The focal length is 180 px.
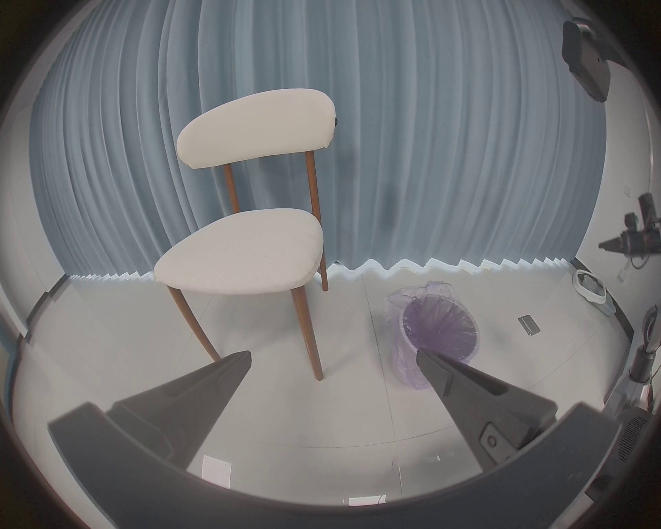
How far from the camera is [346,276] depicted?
0.931 meters

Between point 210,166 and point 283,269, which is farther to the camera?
point 210,166

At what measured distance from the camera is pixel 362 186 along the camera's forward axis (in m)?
0.679

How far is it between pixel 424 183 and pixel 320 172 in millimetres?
467

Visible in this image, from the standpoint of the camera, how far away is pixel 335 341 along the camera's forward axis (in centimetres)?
63.5

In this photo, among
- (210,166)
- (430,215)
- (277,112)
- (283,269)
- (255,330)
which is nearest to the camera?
(283,269)

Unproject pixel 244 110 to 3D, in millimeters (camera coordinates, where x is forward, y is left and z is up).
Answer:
(358, 233, 418)

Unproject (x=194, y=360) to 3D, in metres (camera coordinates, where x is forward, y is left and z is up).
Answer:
(0.538, 0.531, -0.371)

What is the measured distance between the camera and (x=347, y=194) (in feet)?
2.322

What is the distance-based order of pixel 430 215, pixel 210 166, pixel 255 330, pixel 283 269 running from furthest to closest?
pixel 430 215
pixel 255 330
pixel 210 166
pixel 283 269

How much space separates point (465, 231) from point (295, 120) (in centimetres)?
92.6

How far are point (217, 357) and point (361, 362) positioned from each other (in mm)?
479

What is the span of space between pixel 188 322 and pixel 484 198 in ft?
4.140

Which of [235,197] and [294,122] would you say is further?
[235,197]

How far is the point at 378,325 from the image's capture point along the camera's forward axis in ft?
2.240

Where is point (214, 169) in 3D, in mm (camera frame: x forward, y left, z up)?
(568, 449, 369)

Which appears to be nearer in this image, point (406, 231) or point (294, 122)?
point (294, 122)

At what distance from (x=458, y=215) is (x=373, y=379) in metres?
0.860

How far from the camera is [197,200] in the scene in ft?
2.110

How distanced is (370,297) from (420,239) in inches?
16.04

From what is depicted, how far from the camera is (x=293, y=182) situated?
0.715m

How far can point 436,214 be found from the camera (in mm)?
754

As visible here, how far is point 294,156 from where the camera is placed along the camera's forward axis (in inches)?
25.55
